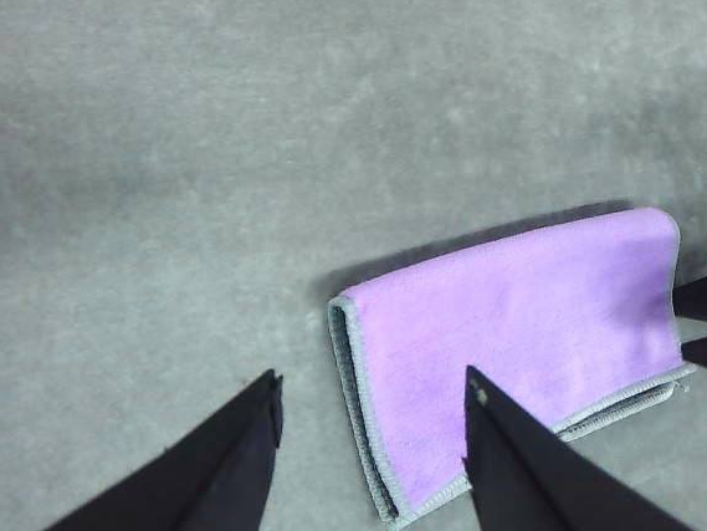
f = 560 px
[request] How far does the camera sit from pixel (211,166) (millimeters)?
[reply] about 268 mm
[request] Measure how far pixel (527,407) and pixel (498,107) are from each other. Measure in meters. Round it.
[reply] about 0.18 m
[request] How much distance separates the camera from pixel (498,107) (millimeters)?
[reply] about 340 mm
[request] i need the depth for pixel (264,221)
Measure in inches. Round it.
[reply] about 11 in
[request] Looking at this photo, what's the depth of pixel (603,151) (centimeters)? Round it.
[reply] about 37 cm
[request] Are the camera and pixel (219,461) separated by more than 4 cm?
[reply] yes
